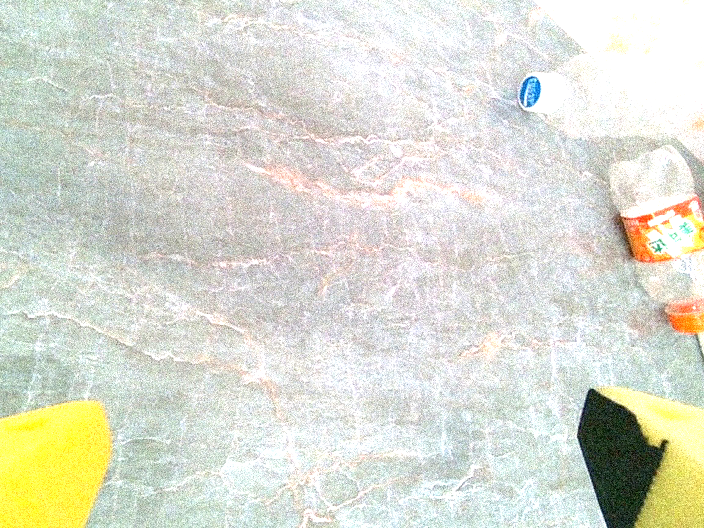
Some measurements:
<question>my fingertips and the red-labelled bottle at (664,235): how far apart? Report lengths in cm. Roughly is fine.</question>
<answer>About 39 cm straight-line.</answer>
